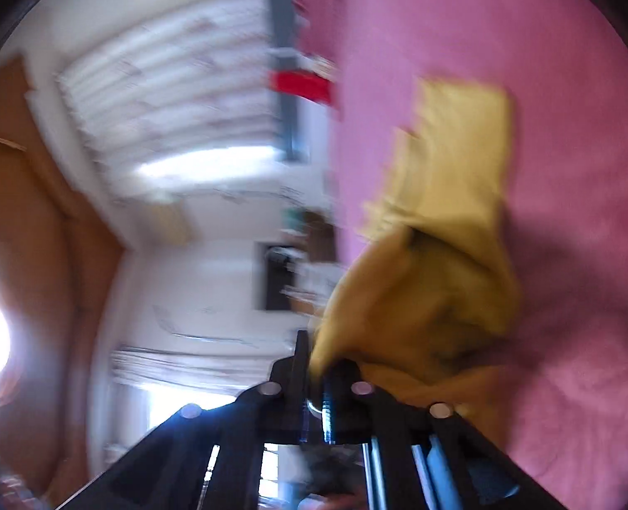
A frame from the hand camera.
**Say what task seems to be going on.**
Handling or folding a yellow garment

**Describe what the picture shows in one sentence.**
A dark gripper is at a crumpled yellow cloth item, which looks like a garment, on a pink fabric surface in a blurry room with bright windows.

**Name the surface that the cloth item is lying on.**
A pink fabric surface, possibly a bed

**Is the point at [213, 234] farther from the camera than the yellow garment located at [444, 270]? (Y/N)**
Y

